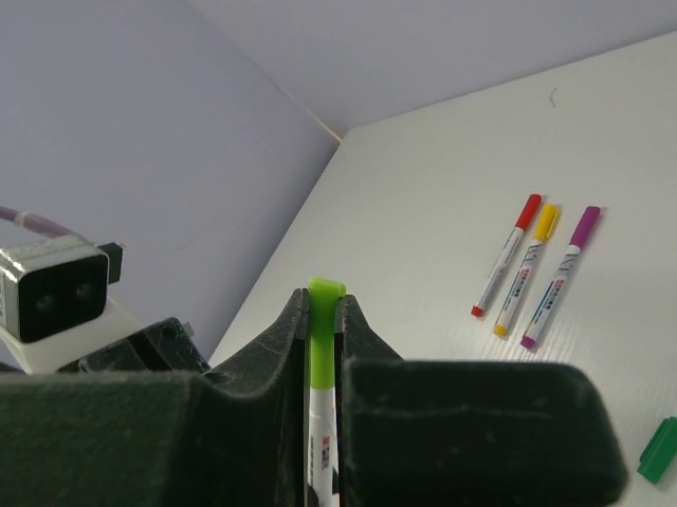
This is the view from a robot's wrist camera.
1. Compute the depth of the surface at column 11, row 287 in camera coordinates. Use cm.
Roughly 17.6 centimetres from the viewpoint.
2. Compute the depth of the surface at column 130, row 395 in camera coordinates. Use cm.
Roughly 3.3 centimetres from the viewpoint.
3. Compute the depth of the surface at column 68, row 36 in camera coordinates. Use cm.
Roughly 66.1 centimetres from the viewpoint.
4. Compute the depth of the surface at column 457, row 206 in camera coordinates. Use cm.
Roughly 51.3 centimetres from the viewpoint.
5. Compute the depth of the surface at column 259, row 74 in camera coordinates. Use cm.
Roughly 84.5 centimetres from the viewpoint.
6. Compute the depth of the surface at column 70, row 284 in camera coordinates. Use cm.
Roughly 19.5 centimetres from the viewpoint.
